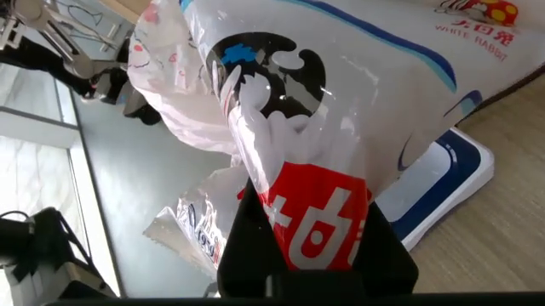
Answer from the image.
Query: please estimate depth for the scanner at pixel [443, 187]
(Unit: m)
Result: 0.175 meters
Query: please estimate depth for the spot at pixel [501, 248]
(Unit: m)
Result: 0.202 meters
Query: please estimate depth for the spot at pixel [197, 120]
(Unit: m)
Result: 0.285 meters
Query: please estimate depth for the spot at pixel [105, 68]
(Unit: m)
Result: 1.930 meters
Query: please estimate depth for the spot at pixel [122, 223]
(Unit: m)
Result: 1.799 meters
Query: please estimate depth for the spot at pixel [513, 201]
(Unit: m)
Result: 0.205 meters
